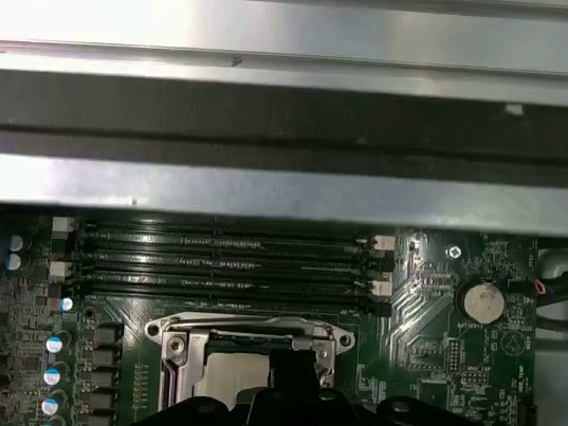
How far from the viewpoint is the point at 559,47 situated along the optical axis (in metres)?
0.243

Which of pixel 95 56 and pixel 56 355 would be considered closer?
pixel 56 355

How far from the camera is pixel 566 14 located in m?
0.244

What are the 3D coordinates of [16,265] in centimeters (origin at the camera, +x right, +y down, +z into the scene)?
(-12.6, 2.5, 19.1)

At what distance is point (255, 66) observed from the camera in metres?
0.238

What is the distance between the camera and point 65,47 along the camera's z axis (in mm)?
228

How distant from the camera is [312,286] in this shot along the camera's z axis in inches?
8.12

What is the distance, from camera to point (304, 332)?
204 millimetres

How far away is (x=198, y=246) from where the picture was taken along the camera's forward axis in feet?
0.667

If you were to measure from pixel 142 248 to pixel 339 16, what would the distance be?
0.553ft

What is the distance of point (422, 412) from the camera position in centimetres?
10.6

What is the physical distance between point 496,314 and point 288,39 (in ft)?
0.596

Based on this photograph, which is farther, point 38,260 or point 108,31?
point 108,31

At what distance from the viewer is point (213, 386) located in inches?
7.73

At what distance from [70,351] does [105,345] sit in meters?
0.018

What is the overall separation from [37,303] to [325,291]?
5.52 inches

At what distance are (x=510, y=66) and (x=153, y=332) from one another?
242 mm

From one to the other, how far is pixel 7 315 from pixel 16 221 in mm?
46

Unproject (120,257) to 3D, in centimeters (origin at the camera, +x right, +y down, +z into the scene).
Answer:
(-8.0, 2.2, 20.0)

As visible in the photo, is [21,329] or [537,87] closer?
[21,329]

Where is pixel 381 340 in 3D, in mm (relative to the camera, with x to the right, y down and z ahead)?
(48, 63, 210)
